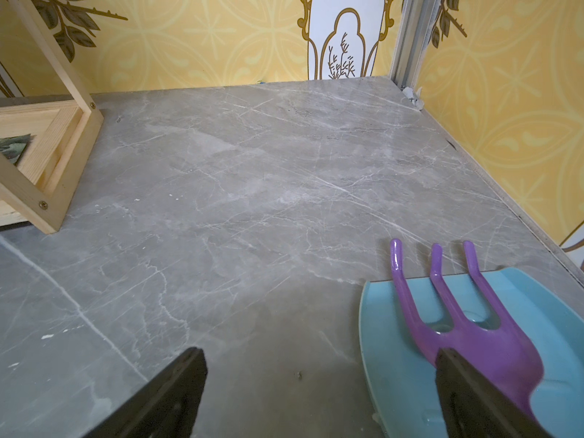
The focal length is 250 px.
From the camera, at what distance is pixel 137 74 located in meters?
0.412

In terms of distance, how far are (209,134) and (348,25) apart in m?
0.294

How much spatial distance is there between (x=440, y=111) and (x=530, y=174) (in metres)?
0.175

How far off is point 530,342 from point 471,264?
0.058 meters

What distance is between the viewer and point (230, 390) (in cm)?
14.7

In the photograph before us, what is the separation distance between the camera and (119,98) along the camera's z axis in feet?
1.255

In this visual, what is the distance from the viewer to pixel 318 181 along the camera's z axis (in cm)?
25.8

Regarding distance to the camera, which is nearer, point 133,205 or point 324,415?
point 324,415

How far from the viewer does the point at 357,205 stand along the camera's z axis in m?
0.235

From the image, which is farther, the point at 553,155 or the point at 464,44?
the point at 464,44

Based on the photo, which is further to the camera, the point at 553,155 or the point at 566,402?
the point at 553,155

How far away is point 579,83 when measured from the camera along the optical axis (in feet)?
0.679

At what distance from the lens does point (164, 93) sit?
0.391 metres

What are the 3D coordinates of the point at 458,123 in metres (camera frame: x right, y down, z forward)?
(0.254, -0.135, 0.352)

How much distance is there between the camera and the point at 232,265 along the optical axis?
200 mm

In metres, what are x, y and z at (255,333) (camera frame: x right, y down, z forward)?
(-0.023, 0.071, 0.166)

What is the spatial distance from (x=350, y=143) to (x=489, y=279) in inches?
7.82
